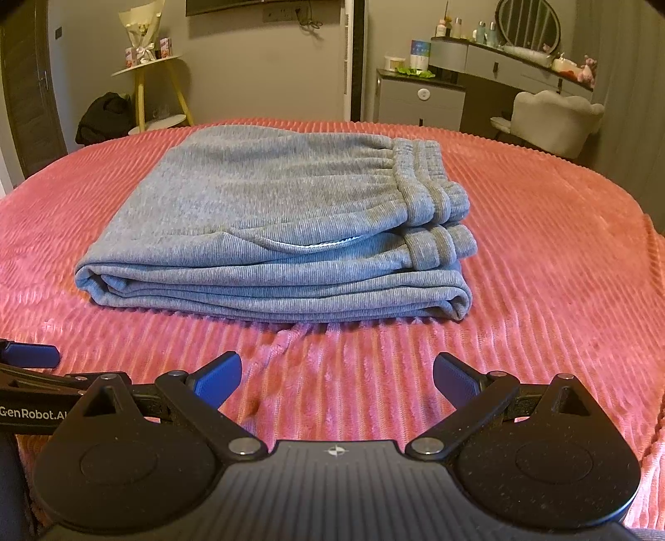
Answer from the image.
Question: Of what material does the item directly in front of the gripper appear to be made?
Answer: Soft fabric

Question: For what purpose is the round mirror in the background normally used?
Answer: Viewing one's reflection

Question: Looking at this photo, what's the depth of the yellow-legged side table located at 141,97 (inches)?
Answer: 49.7

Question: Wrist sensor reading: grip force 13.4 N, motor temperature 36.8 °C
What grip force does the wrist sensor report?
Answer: 13.4 N

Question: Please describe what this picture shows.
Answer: A robotic gripper with two blue-tipped fingers faces a folded grey garment lying on a pink ribbed bedspread, with furniture visible in the room behind it.

